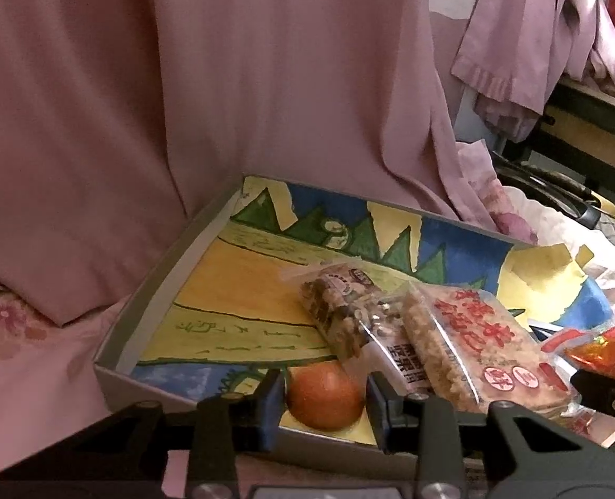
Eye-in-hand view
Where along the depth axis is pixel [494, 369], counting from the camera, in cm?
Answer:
15.3 centimetres
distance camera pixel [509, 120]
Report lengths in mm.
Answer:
664 millimetres
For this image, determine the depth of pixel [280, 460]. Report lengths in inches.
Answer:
6.2 inches
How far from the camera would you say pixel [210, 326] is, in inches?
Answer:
9.0 inches
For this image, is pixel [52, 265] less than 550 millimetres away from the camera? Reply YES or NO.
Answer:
YES
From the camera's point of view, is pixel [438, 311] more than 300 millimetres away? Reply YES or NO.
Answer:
NO
